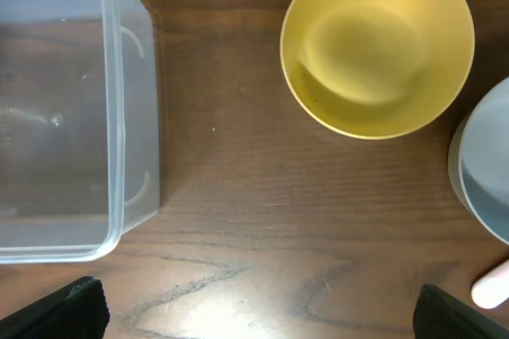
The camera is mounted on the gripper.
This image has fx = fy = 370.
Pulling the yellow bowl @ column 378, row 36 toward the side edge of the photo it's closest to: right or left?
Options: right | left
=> right
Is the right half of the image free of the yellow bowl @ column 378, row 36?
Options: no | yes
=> no
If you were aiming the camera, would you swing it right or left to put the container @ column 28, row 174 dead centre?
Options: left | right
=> left
